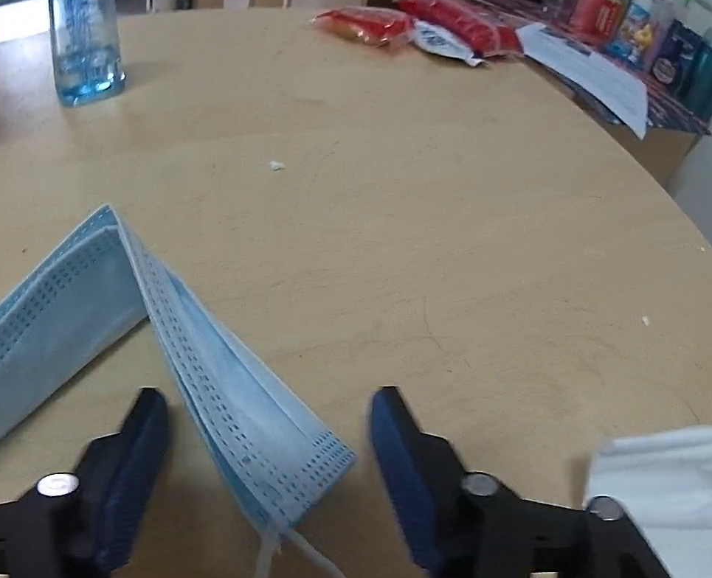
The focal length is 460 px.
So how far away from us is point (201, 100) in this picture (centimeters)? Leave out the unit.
23.1

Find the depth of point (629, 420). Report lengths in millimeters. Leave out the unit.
164

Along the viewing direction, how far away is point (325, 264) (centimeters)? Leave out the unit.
17.5

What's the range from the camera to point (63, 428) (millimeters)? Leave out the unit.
108

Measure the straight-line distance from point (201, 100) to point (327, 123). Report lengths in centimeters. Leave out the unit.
7.3

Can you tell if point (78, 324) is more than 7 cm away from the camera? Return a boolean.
True

